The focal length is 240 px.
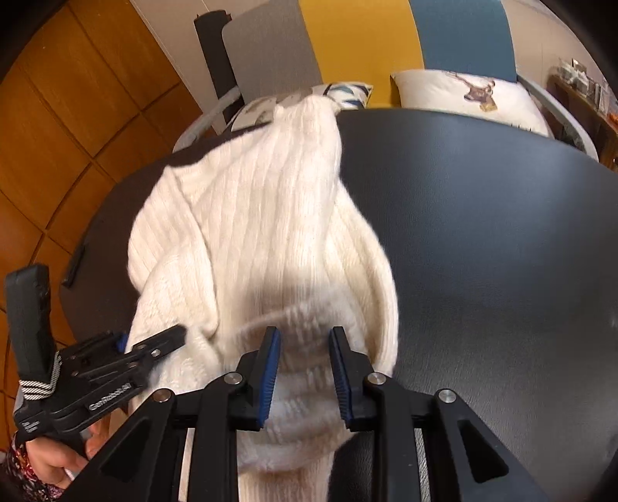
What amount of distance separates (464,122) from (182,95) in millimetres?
1584

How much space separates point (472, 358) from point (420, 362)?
1.57 inches

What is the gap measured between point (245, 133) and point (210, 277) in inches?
14.43

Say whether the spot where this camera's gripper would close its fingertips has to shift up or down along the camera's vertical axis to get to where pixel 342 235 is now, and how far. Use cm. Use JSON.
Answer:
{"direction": "up", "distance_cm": 6.1}

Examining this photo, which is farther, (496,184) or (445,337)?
(496,184)

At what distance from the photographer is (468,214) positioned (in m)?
0.182

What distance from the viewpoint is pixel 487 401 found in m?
0.108

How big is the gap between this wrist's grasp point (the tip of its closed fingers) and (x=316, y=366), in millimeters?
21

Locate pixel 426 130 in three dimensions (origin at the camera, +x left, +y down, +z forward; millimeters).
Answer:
(-173, -195, 261)

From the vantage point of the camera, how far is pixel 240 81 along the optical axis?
0.785 metres

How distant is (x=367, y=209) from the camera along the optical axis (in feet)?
0.732

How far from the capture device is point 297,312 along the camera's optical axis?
0.137 m

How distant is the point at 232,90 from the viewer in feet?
2.681

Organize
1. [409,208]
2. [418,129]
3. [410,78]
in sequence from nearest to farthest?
[409,208], [418,129], [410,78]

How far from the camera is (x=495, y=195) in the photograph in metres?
0.180

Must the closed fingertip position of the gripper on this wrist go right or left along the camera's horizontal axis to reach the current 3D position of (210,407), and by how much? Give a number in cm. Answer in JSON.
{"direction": "left", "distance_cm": 3.0}

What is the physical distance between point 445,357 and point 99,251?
0.730 m

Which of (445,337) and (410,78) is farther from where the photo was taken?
(410,78)

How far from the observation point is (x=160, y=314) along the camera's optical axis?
0.561 feet

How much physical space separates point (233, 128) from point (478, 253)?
81.5 centimetres

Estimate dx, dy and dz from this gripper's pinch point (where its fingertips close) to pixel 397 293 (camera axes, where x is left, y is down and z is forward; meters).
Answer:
(-0.071, -0.018, 0.043)

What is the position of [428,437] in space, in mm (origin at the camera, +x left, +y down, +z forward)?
(-43, 58, 58)

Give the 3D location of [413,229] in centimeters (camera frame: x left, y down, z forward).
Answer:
(-9.8, -3.5, 19.4)

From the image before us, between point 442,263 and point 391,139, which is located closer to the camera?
point 442,263

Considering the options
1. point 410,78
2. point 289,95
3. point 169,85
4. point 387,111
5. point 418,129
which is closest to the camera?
point 418,129

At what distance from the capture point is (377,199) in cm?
22.4

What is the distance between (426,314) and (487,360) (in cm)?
6.1
